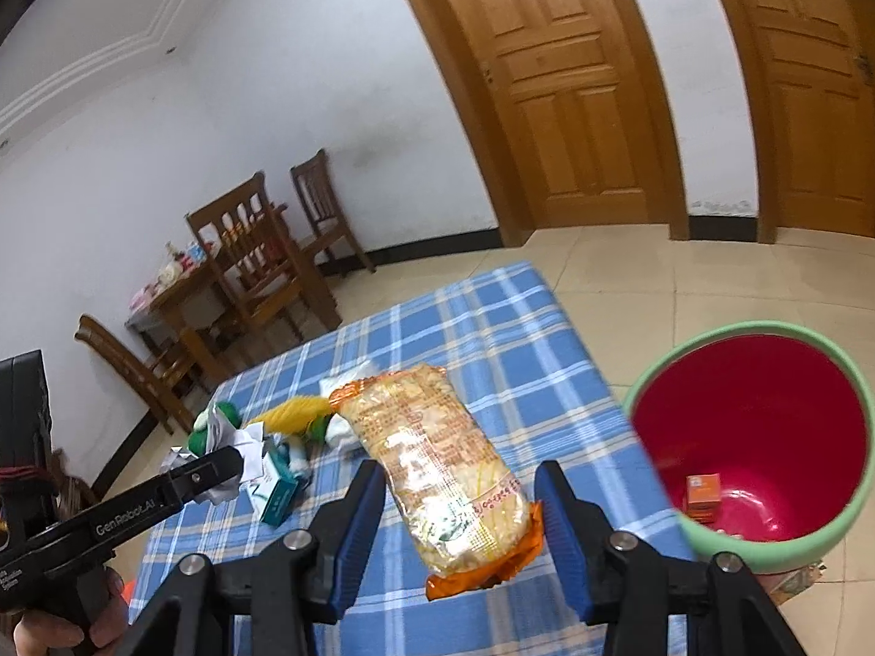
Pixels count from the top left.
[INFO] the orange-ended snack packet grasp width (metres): 0.035
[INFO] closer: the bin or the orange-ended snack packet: orange-ended snack packet
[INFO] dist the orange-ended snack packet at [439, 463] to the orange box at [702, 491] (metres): 0.418
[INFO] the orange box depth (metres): 0.374
